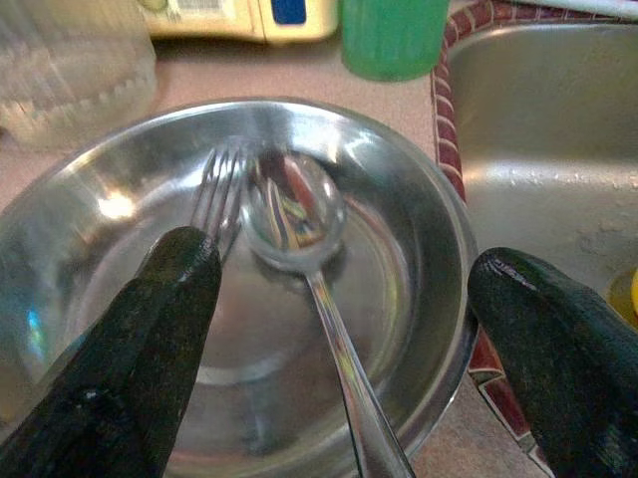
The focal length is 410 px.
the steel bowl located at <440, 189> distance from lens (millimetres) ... 139
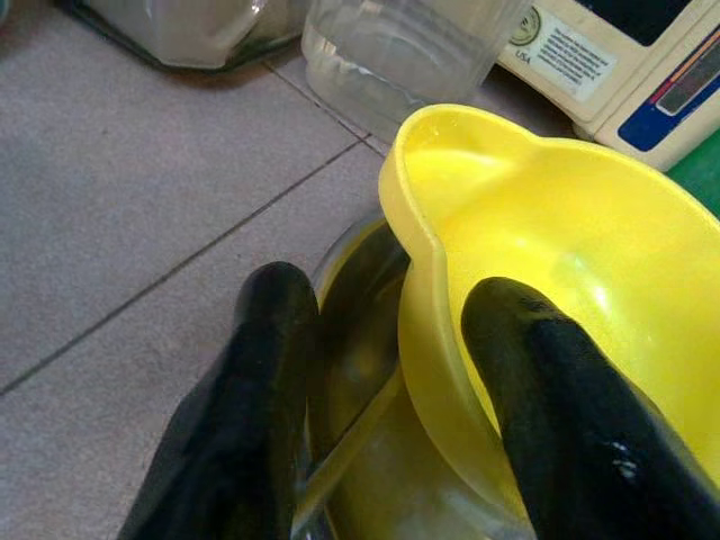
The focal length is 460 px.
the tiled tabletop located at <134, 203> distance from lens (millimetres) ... 157
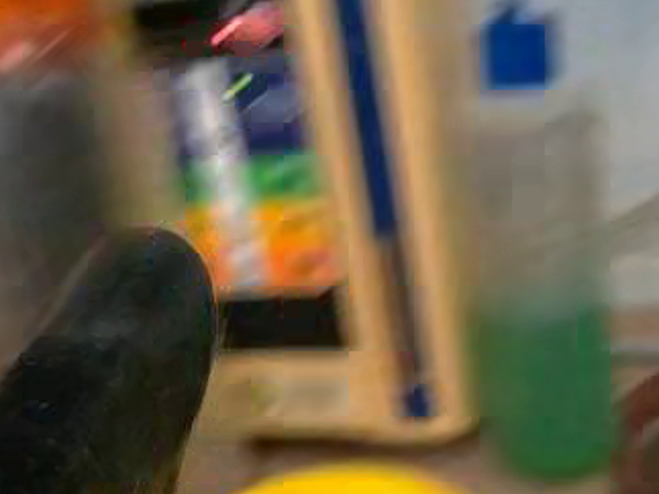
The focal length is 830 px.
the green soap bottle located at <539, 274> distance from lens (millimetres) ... 324
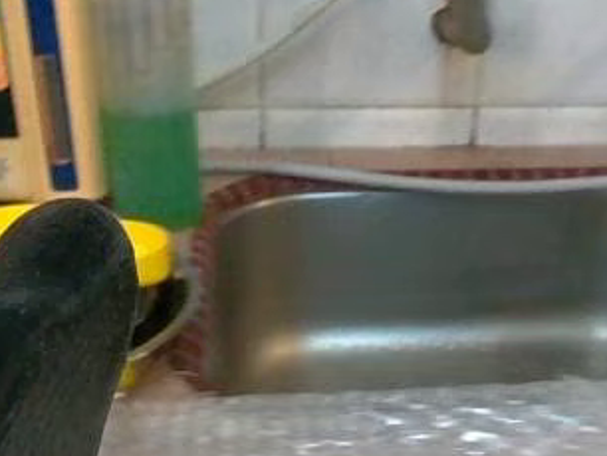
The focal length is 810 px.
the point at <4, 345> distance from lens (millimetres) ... 69
